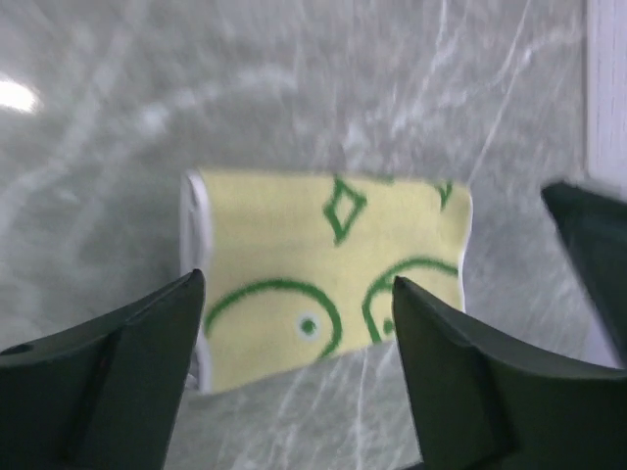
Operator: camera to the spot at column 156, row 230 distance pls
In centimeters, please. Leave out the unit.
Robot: 20.7
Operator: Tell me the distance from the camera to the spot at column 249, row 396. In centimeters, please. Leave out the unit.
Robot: 25.8
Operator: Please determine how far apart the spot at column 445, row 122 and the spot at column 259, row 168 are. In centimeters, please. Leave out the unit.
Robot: 18.5
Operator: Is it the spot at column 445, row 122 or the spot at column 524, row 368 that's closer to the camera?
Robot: spot at column 524, row 368
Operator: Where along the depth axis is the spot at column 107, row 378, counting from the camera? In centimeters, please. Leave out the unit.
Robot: 8.0
